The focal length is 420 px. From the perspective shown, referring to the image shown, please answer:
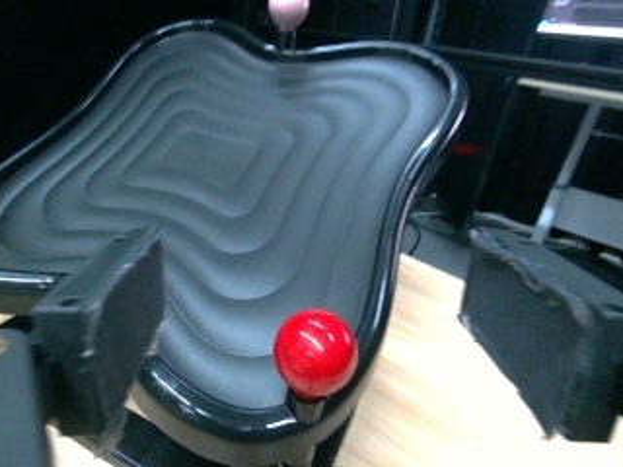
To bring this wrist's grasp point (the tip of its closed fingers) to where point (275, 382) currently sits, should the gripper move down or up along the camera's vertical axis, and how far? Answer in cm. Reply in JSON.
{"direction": "down", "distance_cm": 5.8}

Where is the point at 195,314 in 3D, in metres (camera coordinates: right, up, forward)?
(-0.059, -0.041, 0.209)

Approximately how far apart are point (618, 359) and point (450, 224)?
194.1 centimetres

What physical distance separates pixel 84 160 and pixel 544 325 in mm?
297

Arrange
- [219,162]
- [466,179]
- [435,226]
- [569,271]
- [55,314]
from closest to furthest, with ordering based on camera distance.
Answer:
[55,314]
[569,271]
[219,162]
[466,179]
[435,226]

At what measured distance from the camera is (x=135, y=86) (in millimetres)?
332

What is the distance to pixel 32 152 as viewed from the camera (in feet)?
0.94

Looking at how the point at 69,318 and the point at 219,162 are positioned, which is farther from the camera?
the point at 219,162

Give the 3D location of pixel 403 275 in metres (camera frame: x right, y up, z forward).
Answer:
(0.099, -0.046, 0.475)

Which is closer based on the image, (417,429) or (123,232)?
(123,232)

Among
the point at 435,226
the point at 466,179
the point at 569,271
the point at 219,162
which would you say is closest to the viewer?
the point at 569,271

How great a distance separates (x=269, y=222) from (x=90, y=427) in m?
0.18

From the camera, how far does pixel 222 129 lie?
0.965ft

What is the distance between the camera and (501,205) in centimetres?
202.1

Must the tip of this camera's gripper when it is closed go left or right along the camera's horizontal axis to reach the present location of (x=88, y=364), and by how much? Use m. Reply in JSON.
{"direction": "left", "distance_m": 0.032}

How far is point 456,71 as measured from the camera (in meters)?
0.30

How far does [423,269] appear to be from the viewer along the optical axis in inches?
19.34

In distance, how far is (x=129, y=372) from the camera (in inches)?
2.98

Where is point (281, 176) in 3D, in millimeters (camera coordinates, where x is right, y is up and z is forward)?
(-20, 36, 264)

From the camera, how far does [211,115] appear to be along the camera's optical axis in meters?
0.30

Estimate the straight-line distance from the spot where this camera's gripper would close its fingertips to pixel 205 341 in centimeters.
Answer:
10.9

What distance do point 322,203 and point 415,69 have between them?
0.454 feet

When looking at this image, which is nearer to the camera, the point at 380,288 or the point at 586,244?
the point at 380,288

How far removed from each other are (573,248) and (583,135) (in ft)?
2.21

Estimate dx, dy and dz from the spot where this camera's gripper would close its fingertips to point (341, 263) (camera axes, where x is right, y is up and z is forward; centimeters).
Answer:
(1.7, -0.9, 10.9)

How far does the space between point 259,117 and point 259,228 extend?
99 millimetres

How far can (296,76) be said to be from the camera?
0.32 meters
